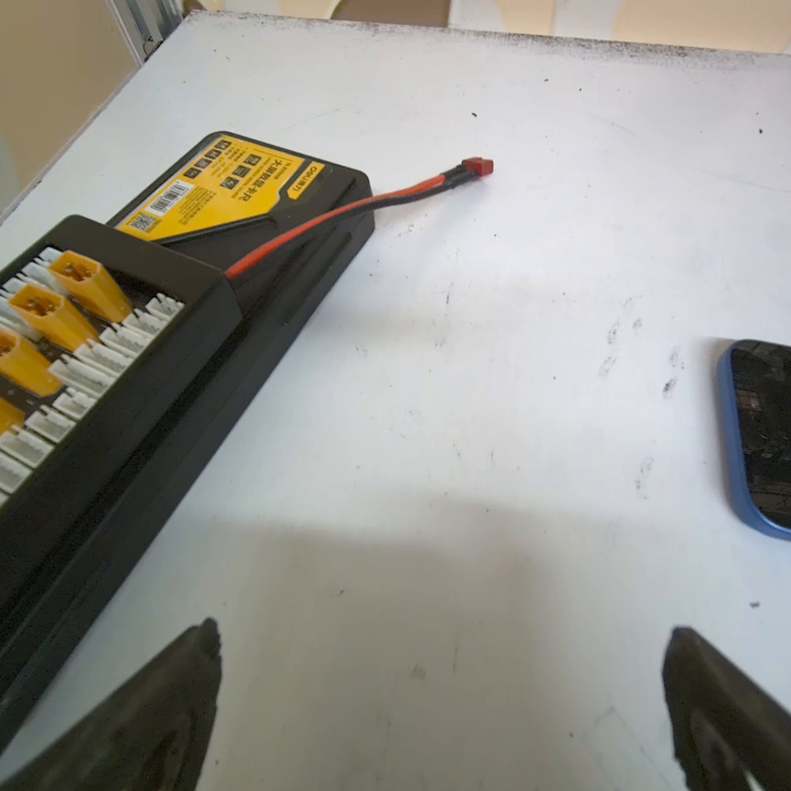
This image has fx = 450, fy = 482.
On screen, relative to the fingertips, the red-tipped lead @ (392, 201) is higher.
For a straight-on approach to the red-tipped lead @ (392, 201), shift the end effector 21 millimeters left and 72 millimeters up.
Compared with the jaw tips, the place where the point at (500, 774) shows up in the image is lower.
